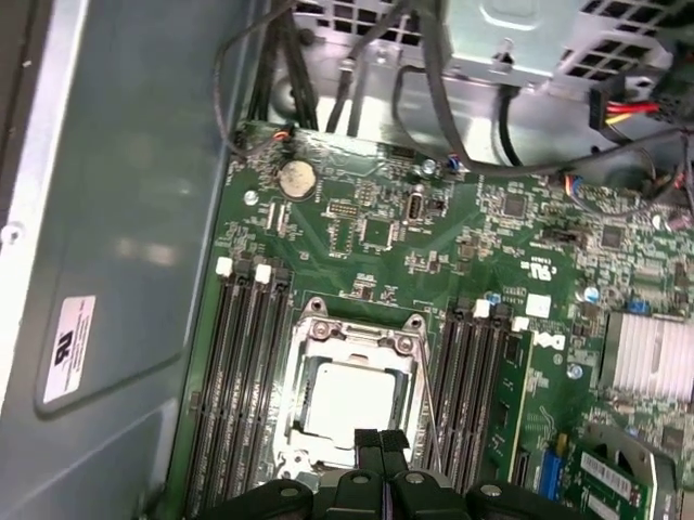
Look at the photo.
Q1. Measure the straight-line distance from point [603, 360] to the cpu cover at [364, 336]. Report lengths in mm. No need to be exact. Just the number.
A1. 136

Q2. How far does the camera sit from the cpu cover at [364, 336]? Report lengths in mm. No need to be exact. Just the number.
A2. 231

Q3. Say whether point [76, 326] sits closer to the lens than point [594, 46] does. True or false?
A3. True.

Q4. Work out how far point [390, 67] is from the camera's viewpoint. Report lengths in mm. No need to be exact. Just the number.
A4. 258

